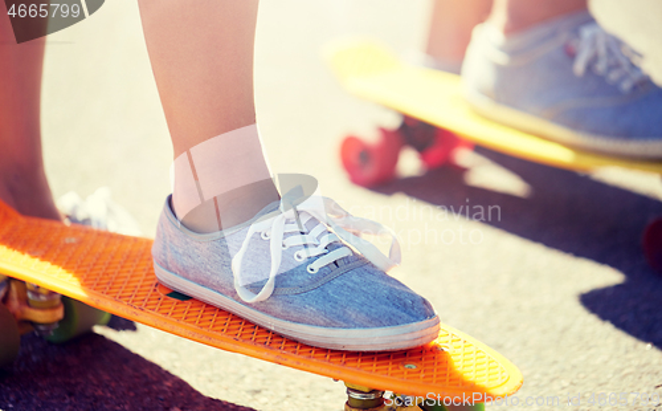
The shoe sole near (x=307, y=330) length? close to 22 centimeters
Would the skateboard wheel near (x=77, y=321) make it through a 8 centimeters-wide passage? Reply YES or NO. YES.
The denim sneaker near (x=298, y=277) — how long is it? Around 23 centimeters long.
Which is nearest the camera out of the skateboard wheel near (x=77, y=321) and the white shoelace near (x=313, y=241)? the white shoelace
Tell me the distance between the camera and the shoe sole near (x=307, y=330). I'd say 69 centimeters.
